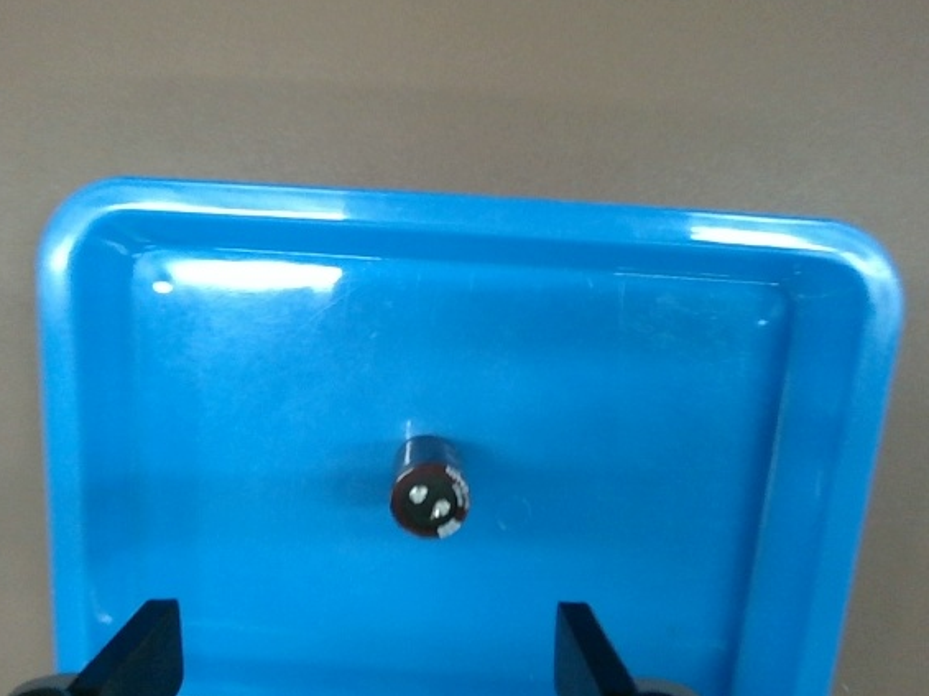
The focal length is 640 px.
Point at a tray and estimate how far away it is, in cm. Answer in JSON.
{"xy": [452, 201], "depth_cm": 23.7}
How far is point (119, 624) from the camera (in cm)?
28.7
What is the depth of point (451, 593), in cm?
29.5
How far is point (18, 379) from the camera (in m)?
0.280
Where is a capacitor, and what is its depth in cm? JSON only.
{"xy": [433, 486], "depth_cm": 23.4}
